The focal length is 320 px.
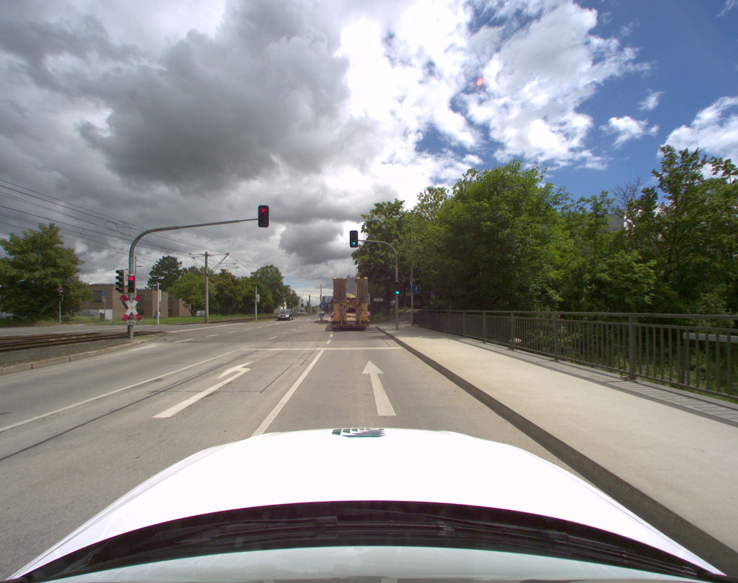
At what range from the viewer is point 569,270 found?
20.5m

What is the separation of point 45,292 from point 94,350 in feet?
88.6

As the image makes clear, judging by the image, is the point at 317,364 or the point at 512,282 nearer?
the point at 317,364

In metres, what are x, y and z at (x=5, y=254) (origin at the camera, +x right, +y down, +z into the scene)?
(-32.69, -3.27, 27.30)

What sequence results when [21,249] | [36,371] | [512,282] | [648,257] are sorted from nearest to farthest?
[36,371] < [512,282] < [648,257] < [21,249]

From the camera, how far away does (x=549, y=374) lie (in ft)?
21.1

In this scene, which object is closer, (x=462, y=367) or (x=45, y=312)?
(x=462, y=367)

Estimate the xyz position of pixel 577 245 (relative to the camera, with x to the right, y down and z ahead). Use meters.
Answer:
(15.20, -3.27, 24.39)

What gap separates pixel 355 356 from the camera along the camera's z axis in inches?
397

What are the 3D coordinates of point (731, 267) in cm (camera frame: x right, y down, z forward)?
(2115, -130, 1984)

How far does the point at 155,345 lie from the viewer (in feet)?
43.3

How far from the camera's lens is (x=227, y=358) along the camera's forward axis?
9915mm

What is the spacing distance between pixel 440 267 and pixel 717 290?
14405 mm

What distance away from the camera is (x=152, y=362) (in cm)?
933

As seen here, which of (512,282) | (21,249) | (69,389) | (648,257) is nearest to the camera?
(69,389)

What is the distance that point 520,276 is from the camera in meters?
17.7

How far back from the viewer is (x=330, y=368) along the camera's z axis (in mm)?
7994

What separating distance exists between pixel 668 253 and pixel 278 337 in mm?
24042

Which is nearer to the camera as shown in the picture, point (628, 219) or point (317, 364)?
point (317, 364)

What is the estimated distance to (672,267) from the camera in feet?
64.8

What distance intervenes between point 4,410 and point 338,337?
41.5ft

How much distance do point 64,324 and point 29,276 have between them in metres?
4.99

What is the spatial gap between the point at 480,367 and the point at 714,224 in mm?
20994
